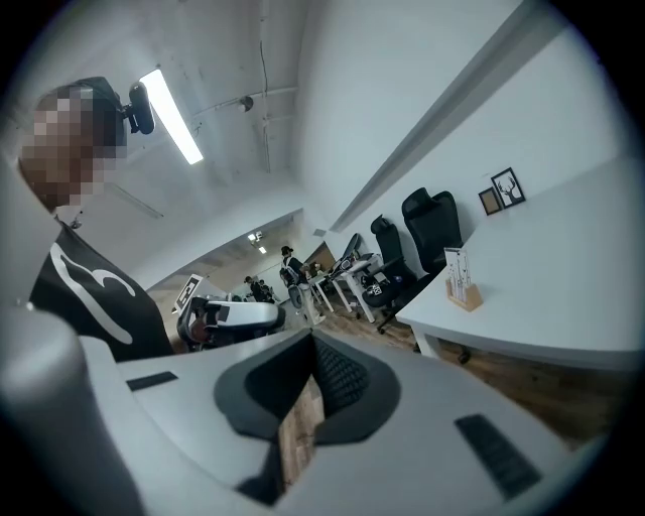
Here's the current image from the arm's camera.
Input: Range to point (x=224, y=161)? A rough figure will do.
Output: approximately 2.0 m
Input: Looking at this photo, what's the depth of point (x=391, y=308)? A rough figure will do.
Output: approximately 1.7 m
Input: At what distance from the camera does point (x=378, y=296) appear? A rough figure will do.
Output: approximately 1.4 m
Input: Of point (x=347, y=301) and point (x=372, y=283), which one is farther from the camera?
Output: point (x=347, y=301)
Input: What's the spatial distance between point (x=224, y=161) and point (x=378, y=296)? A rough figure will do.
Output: approximately 2.9 m
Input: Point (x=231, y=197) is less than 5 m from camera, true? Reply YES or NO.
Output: YES
